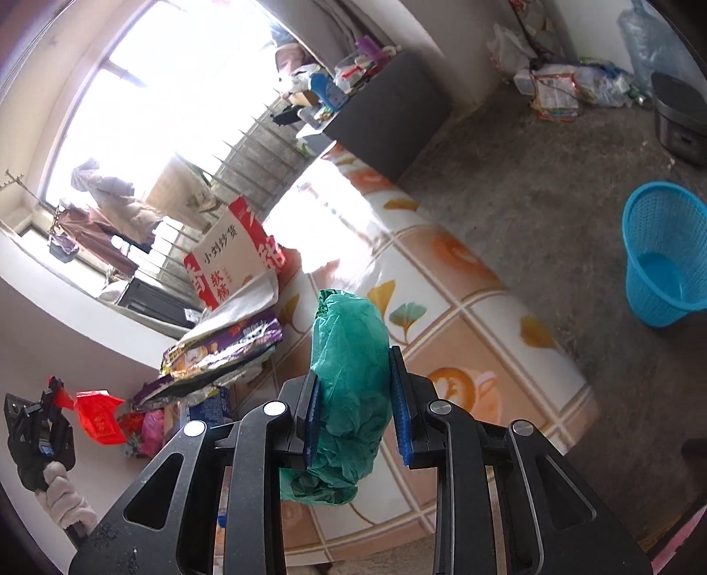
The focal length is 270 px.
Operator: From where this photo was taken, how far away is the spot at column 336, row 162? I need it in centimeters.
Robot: 41.2
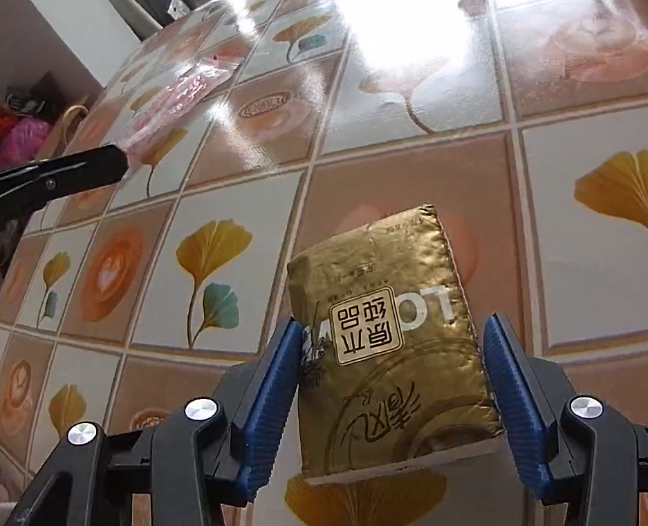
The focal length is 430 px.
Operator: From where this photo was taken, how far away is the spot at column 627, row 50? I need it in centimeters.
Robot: 14.1
